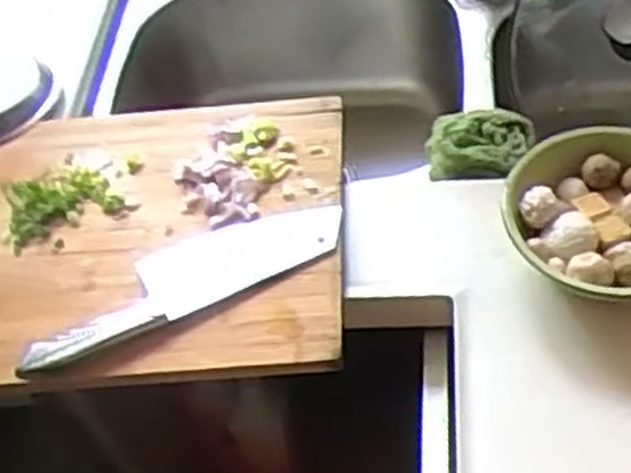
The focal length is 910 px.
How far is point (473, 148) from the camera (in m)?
0.878
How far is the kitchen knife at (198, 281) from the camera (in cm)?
77.5
